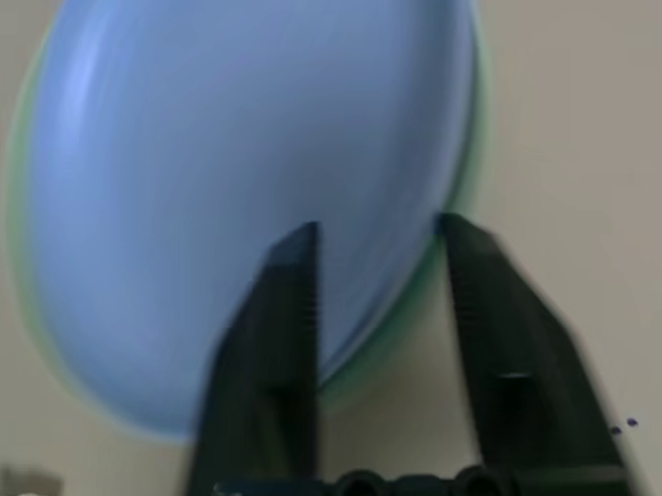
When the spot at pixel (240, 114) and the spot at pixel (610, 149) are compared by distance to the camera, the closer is the spot at pixel (610, 149).
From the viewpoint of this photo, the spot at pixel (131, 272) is 21.3cm away.
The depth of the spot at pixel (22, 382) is 26.2cm.
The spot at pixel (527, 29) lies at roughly 16.9cm from the camera.
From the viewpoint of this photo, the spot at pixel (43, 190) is 21.7cm away.
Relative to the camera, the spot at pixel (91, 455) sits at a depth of 24.2cm.
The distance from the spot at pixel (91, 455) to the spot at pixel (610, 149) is 22.6cm.
